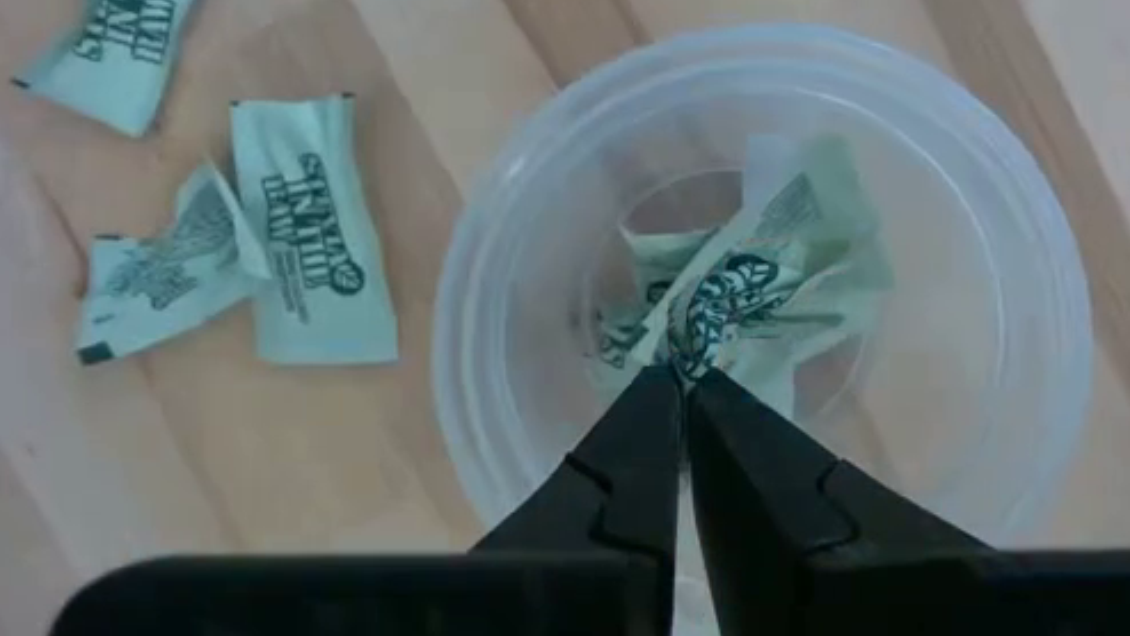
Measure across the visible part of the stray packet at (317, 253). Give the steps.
Actual span: about 6.0 cm
Edges: (299, 101), (330, 362)
Span in pixels = sqrt((330 - 299)^2 + (362 - 101)^2) = 263 px
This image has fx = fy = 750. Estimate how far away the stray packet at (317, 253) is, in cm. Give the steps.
Distance = focal length * actual span / span in pixels = 750 * 6.0 / 263 = 17.1 cm
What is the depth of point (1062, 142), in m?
0.164
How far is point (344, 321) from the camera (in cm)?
17.3
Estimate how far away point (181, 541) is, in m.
0.184
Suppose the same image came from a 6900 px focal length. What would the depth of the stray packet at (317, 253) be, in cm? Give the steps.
Distance = focal length * actual span / span in pixels = 6900 * 6.0 / 263 = 157.4 cm
